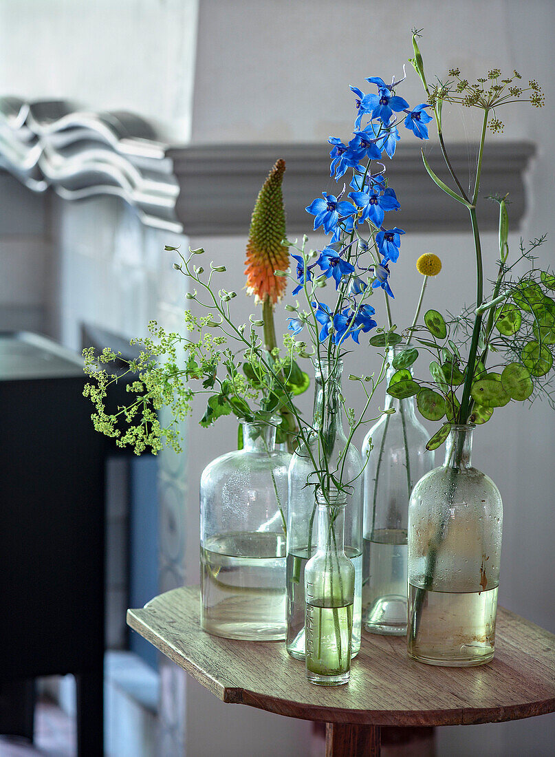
How do the glass bottle located at column 307, row 506 and the bottle neck located at column 328, row 399 compare in size? Which is bigger?
Answer: glass bottle
I want to know how far the orange and green flower spike located at column 267, row 241 is from the camera. In metres, please. Round it. Digits only.
Answer: 1.4
Does the orange and green flower spike located at column 267, row 241 fit in 0.05 m of space side to side?
Answer: yep
For a 0.01 m opening, is the bottle neck located at column 328, row 399 narrow enough?
Answer: nope
